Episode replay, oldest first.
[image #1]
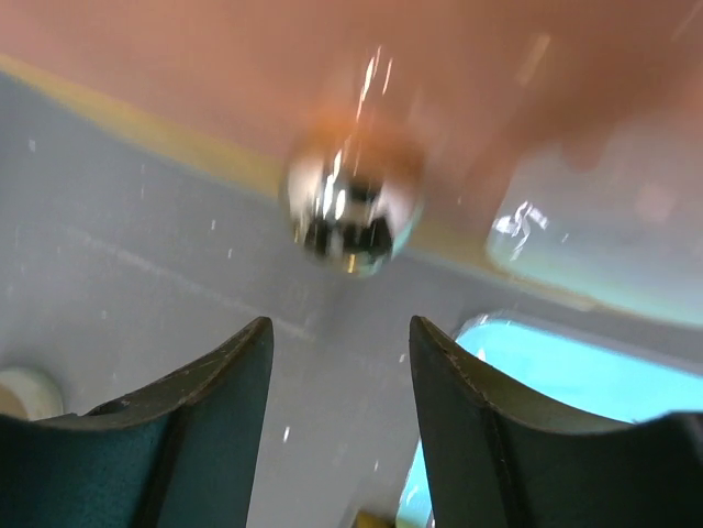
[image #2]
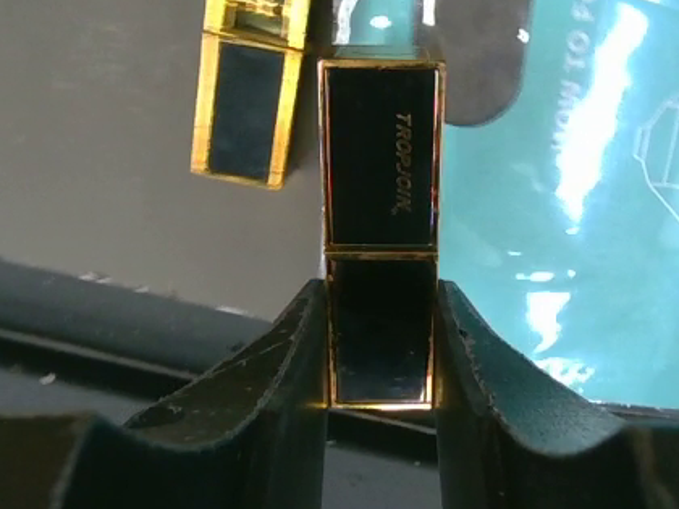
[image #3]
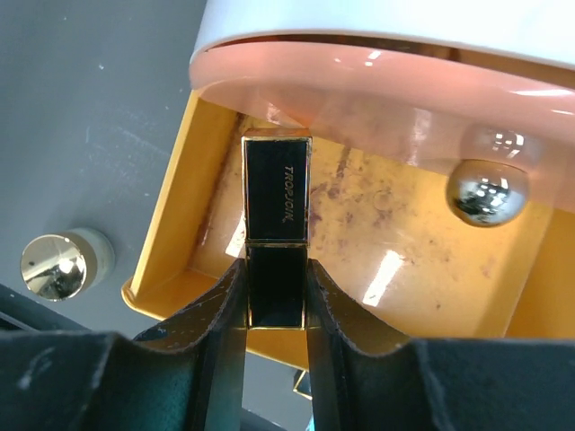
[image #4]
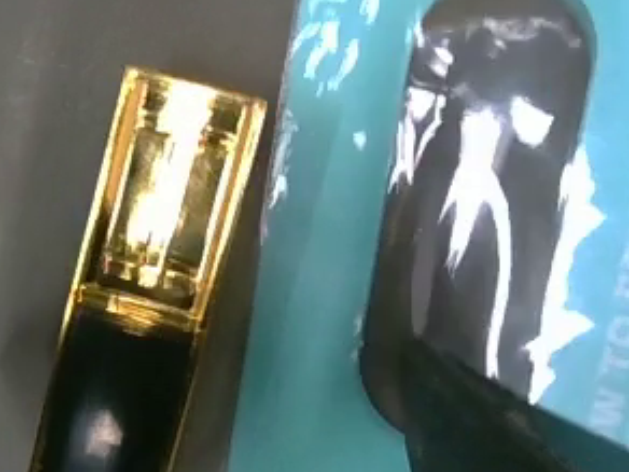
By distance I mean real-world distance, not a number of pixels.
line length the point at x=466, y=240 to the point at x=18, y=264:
8.1 cm
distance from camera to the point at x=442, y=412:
12.9 cm
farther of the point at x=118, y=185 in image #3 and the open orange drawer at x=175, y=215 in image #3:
the point at x=118, y=185 in image #3
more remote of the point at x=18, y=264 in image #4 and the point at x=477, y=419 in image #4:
the point at x=18, y=264 in image #4
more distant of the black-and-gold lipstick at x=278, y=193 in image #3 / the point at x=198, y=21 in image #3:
the point at x=198, y=21 in image #3
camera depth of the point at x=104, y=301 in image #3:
33.0 cm
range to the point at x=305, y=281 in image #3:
12.9 cm
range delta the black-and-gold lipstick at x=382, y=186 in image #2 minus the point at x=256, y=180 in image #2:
-5.0 cm
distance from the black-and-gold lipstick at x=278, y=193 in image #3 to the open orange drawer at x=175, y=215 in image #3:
6.9 cm
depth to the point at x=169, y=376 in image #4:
13.3 cm
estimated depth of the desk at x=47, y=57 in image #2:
18.9 cm
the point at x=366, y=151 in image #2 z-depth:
11.6 cm
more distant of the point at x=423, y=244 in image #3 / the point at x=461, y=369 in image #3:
the point at x=423, y=244 in image #3
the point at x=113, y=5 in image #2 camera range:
18.0 cm
